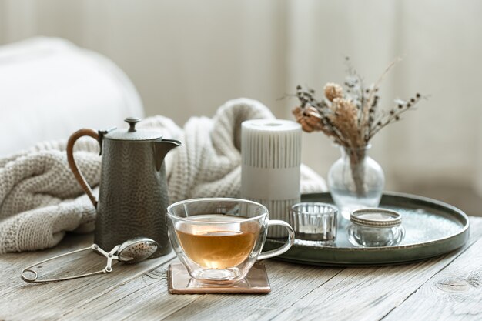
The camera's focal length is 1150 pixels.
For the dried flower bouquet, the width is 18 cm.
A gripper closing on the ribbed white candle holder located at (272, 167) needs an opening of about 7 cm.
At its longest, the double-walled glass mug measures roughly 14 cm.
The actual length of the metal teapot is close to 17 cm.
